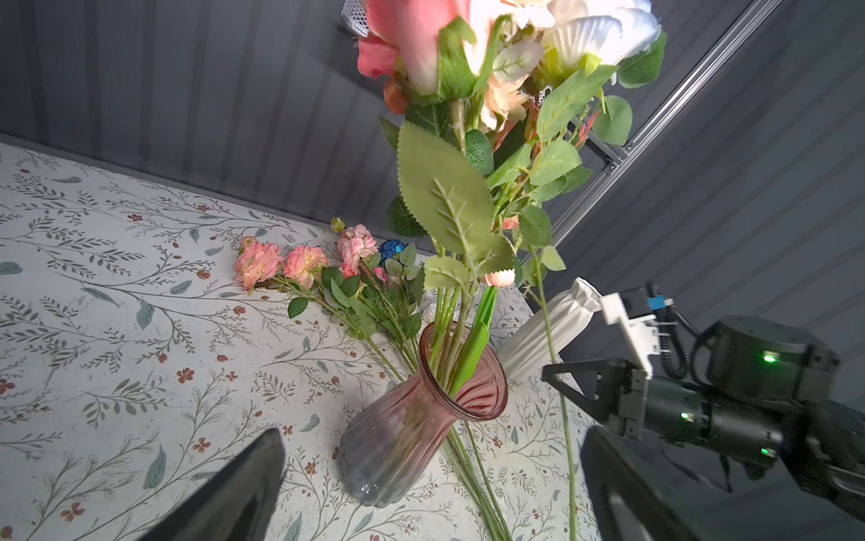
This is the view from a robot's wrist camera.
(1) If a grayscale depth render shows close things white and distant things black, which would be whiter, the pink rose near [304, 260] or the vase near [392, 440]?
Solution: the vase
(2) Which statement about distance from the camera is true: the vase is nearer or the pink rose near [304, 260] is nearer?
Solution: the vase is nearer
